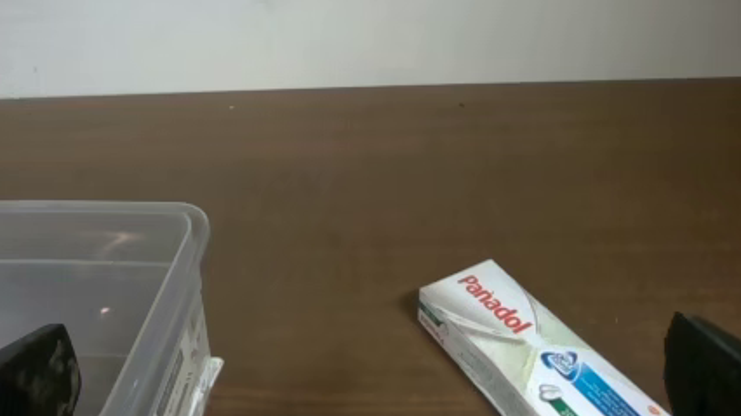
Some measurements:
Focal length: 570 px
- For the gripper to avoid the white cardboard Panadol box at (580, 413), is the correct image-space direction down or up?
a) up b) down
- a)
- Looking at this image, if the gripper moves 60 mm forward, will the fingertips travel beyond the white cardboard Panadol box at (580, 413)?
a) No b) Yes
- a)
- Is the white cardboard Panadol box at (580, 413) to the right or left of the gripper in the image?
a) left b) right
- b)
